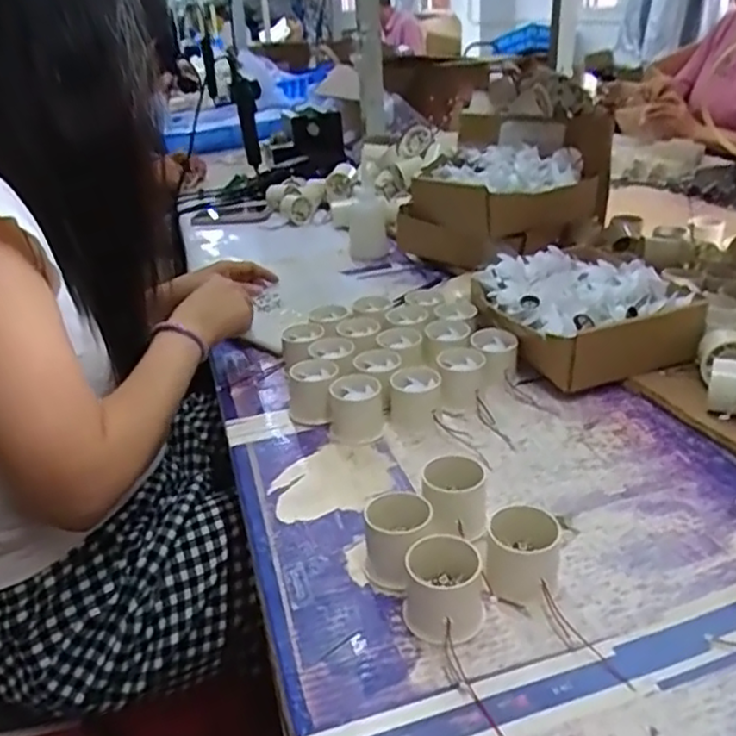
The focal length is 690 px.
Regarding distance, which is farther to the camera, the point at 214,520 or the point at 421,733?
the point at 214,520

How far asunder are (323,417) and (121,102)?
1.161ft

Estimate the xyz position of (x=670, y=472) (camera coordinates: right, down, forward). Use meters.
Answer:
(0.268, 0.093, 0.608)

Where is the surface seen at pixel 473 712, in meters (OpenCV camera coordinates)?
(0.064, 0.208, 0.415)

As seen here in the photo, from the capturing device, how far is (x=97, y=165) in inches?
27.91

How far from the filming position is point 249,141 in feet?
5.762

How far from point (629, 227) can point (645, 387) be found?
440 millimetres

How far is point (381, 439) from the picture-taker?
68.4 cm

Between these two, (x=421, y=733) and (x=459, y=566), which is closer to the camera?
(x=421, y=733)

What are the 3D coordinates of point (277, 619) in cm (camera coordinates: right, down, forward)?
(-6.5, 17.9, 49.0)

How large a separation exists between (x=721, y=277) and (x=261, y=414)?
1.975ft

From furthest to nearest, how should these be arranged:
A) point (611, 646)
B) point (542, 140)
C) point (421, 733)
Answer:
point (542, 140), point (611, 646), point (421, 733)

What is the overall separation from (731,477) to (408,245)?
0.631 meters

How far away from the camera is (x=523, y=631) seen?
46.7 centimetres

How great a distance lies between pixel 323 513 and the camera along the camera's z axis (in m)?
0.595

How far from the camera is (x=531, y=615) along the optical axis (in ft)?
1.570

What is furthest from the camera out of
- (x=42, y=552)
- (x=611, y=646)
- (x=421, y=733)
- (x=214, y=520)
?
(x=214, y=520)

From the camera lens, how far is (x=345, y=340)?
2.579 ft

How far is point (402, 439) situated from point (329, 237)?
74.3cm

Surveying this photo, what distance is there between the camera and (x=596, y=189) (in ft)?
3.330

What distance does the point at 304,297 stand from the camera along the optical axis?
3.405 ft

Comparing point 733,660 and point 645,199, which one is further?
point 645,199

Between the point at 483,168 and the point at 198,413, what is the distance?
0.558 metres
